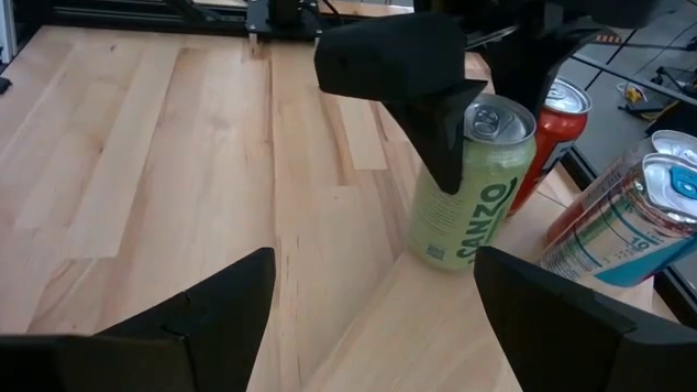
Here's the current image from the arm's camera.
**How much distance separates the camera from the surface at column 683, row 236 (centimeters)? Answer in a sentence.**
Relative to the camera, the surface at column 683, row 236 sits at a depth of 19.1cm.

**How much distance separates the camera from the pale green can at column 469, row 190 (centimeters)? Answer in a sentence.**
Relative to the camera, the pale green can at column 469, row 190 sits at a depth of 21.6cm.

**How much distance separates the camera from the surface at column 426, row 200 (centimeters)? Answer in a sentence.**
Relative to the camera, the surface at column 426, row 200 sits at a depth of 24.3cm.

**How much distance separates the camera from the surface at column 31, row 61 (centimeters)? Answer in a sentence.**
Relative to the camera, the surface at column 31, row 61 sits at a depth of 47.0cm.

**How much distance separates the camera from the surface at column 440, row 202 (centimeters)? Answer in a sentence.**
Relative to the camera, the surface at column 440, row 202 sits at a depth of 23.4cm.

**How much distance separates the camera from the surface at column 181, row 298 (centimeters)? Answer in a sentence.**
Relative to the camera, the surface at column 181, row 298 sits at a depth of 7.1cm.

